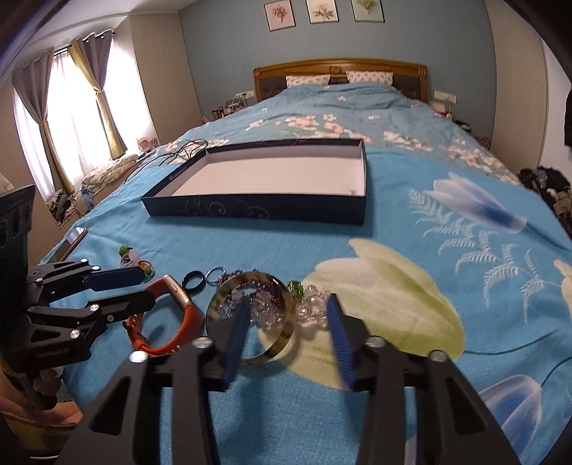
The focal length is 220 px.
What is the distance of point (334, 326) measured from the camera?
103 mm

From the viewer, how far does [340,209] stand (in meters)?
0.194

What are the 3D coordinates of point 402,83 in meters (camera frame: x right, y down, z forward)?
(1.065, -1.515, 1.397)

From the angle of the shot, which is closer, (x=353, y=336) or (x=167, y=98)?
(x=353, y=336)

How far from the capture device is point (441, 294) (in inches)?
5.13

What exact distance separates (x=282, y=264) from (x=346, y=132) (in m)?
0.711

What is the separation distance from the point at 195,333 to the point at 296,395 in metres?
0.075

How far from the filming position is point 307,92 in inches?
61.32

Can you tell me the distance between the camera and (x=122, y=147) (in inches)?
69.98

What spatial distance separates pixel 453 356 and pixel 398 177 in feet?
0.767

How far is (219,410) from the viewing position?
0.099m

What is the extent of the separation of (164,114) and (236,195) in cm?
267.5

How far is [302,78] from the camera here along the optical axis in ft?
5.442

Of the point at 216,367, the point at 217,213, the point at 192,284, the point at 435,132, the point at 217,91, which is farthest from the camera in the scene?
the point at 217,91

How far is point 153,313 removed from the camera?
0.157 m

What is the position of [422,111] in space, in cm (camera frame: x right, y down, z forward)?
(89.3, -89.6, 103.6)

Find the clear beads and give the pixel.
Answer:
(315, 308)

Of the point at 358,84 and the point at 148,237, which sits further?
the point at 358,84

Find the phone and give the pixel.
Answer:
(70, 243)
